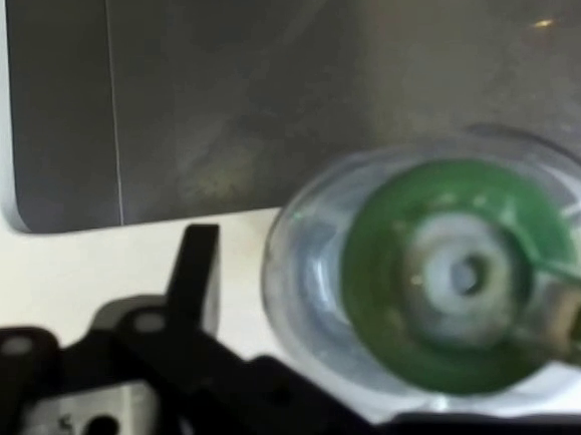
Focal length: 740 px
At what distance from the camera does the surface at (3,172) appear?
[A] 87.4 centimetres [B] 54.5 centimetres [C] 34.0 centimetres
C
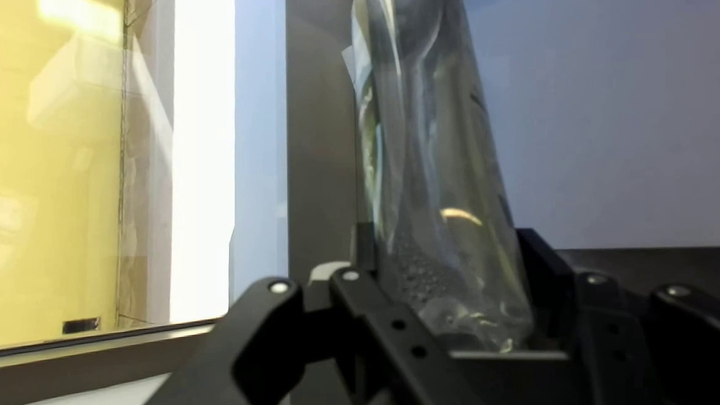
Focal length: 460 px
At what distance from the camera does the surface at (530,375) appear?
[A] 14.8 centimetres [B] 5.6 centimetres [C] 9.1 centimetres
C
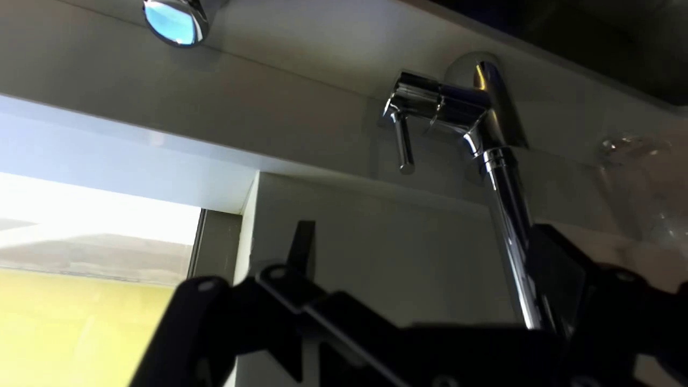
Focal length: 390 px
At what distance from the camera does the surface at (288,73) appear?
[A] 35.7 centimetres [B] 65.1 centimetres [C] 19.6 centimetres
A
